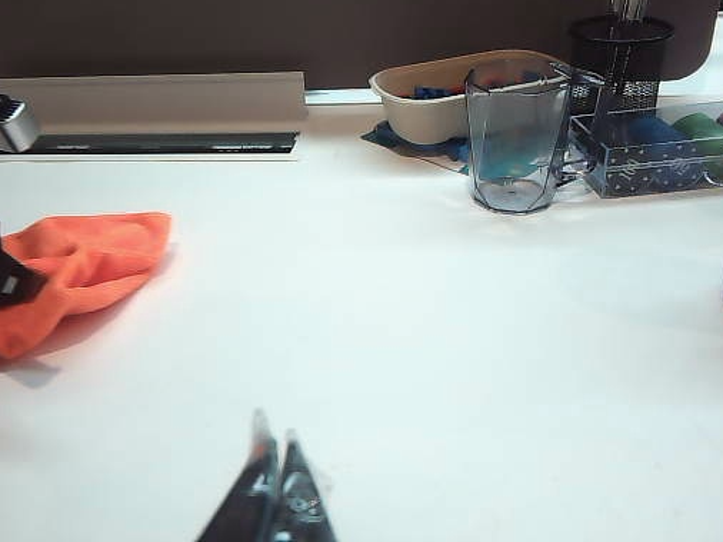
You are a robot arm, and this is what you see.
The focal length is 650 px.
The side-to-side move that centers the gripper on the orange cloth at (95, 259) is 158 millimeters left.
For the fingertips to be even with the orange cloth, the arm must advance 279 millimeters.
